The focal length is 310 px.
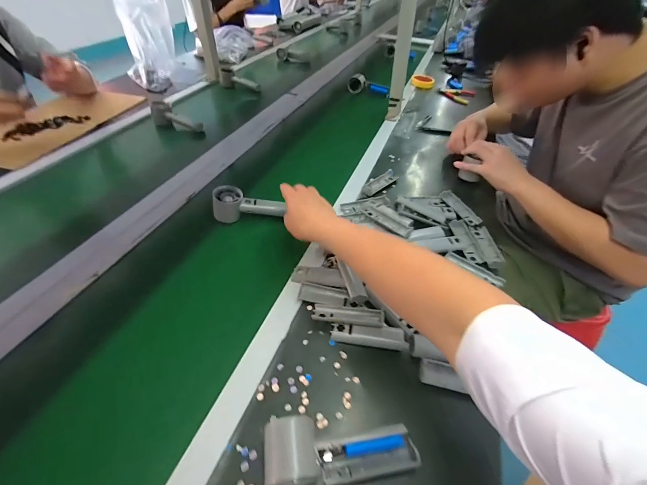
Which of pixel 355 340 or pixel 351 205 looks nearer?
pixel 355 340

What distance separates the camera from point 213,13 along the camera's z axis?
187.0 centimetres

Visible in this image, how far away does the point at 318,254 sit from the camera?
56.8 cm

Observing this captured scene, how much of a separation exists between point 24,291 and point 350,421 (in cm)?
56.1

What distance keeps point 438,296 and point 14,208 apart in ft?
3.43

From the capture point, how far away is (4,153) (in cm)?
83.6

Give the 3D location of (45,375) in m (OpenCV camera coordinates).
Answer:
(-0.411, 0.197, 0.453)

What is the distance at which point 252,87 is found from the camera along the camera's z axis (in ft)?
4.07

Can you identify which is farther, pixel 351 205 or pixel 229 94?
pixel 229 94

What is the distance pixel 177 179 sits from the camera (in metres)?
0.76

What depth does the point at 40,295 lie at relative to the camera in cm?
50.7

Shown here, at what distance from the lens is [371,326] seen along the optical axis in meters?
0.46

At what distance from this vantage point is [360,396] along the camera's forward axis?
0.40 metres

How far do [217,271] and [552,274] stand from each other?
0.77m

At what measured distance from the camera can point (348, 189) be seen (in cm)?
73.8

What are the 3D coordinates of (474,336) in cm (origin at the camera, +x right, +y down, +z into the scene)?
(13.3, 8.3, 26.9)

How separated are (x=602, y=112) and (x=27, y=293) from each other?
1.12 meters

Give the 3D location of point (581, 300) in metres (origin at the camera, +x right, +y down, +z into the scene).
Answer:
(0.680, 0.153, 0.809)

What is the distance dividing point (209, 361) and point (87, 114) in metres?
1.02

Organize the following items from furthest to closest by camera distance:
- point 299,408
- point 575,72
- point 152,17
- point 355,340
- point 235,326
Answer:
point 152,17 > point 575,72 > point 235,326 > point 355,340 > point 299,408

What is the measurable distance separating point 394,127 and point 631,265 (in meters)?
0.71

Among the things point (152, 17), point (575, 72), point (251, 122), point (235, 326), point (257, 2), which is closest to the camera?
point (235, 326)

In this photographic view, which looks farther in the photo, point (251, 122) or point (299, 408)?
point (251, 122)
